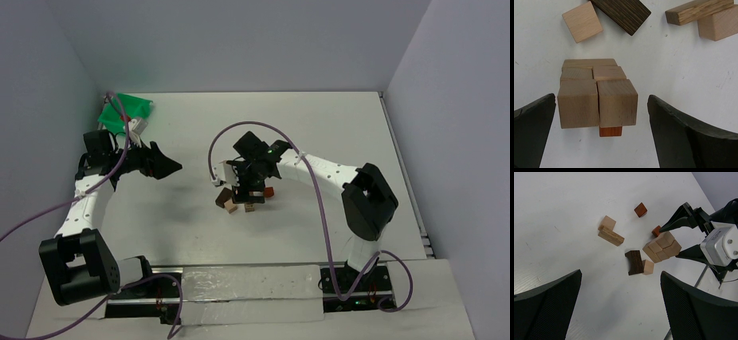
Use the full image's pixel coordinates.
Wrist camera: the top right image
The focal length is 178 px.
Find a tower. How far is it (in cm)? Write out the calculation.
Pixel: (594, 95)
Edge pixels: (557, 98), (637, 98)
Span in pixels = 637 − 557 = 80 px
Real span ≈ 6.0 cm
Distance from the camera = focal length × real span ÷ span in pixels = 178 × 6.0 ÷ 80 = 13.3 cm
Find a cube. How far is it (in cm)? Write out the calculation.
Pixel: (582, 21)
Edge pixels: (575, 7), (590, 36)
Span in pixels = √((590 − 575)² + (36 − 7)²) = 33 px
Real span ≈ 3.0 cm
Distance from the camera = focal length × real span ÷ span in pixels = 178 × 3.0 ÷ 33 = 16.2 cm
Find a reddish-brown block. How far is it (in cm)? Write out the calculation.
Pixel: (610, 131)
Edge pixels: (599, 131), (621, 131)
Span in pixels = 621 − 599 = 22 px
Real span ≈ 3.0 cm
Distance from the camera = focal length × real span ÷ span in pixels = 178 × 3.0 ÷ 22 = 24.3 cm
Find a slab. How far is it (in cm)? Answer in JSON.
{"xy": [618, 1], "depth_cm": 16.5}
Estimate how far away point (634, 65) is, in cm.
22.3
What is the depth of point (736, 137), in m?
0.06
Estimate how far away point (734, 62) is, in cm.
23.8
